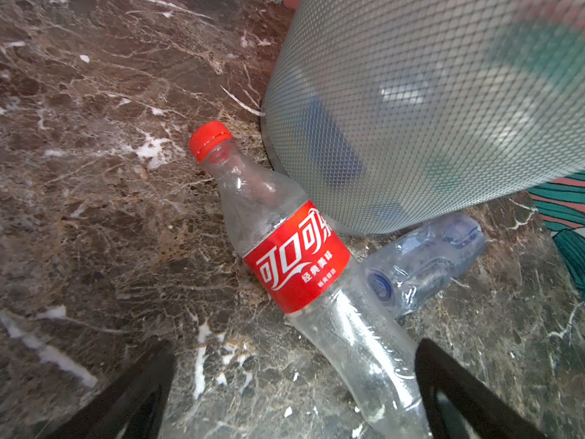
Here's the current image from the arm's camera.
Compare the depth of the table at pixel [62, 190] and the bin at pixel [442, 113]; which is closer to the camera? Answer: the bin
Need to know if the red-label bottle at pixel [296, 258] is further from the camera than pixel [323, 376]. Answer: no
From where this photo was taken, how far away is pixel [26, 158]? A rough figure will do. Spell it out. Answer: one hundred fifty-two millimetres
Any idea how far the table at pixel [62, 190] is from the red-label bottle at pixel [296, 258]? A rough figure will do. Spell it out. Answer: one hundred fifty-three millimetres
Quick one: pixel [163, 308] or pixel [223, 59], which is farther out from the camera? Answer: pixel [223, 59]
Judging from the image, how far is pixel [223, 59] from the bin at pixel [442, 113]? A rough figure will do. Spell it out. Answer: two hundred twenty-three millimetres
